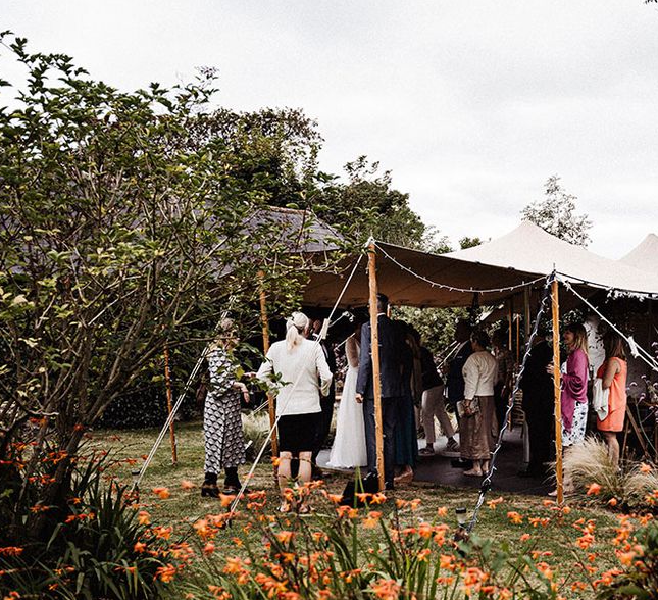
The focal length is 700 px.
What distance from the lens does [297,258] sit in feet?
14.9

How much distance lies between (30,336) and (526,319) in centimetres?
911

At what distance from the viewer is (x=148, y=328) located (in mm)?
3952

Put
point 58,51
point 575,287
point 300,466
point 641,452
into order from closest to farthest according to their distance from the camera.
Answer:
point 58,51
point 300,466
point 641,452
point 575,287

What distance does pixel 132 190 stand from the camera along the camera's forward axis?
404cm

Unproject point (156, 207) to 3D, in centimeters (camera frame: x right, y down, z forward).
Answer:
(-92, -49, 382)

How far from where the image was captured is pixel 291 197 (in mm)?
4305

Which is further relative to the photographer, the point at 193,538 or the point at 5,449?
the point at 193,538

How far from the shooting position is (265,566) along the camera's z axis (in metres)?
2.52

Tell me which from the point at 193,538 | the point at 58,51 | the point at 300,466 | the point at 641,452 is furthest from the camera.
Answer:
the point at 641,452

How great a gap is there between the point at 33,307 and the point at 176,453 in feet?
26.3

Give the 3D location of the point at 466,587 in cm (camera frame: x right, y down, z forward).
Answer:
(42, 88, 211)

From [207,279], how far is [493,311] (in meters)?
13.7

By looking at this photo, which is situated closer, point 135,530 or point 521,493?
point 135,530

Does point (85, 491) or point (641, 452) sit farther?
point (641, 452)

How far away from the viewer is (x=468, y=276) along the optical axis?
9.72m

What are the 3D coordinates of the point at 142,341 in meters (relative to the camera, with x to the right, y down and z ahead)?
(-1.02, 0.23, 3.90)

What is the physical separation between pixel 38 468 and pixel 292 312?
6.49 ft

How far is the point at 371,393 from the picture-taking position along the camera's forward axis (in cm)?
753

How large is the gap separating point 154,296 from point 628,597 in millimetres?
2762

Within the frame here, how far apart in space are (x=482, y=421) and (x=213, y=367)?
11.4 ft

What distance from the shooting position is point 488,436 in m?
8.39

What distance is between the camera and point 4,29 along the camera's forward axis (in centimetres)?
320
